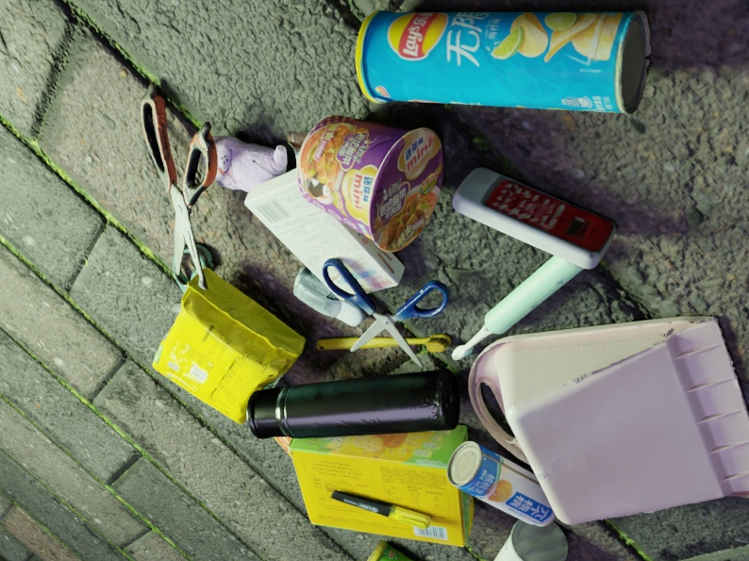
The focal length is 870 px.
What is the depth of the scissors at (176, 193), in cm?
92.5
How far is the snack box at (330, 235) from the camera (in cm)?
87.4
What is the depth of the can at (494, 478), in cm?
97.0
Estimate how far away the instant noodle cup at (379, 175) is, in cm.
77.1
